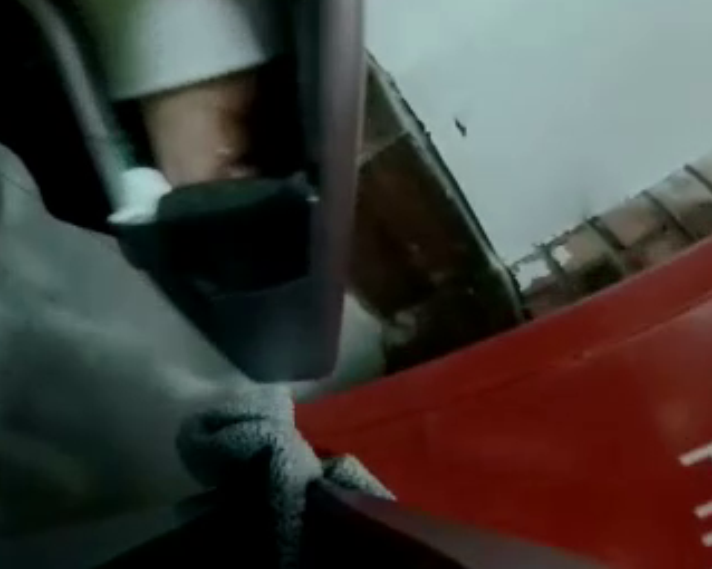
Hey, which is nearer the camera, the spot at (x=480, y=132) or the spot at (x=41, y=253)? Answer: The spot at (x=41, y=253)
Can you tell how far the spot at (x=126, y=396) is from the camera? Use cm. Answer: Around 12.5 centimeters
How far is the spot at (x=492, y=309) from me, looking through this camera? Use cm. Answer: Around 33.2 centimeters
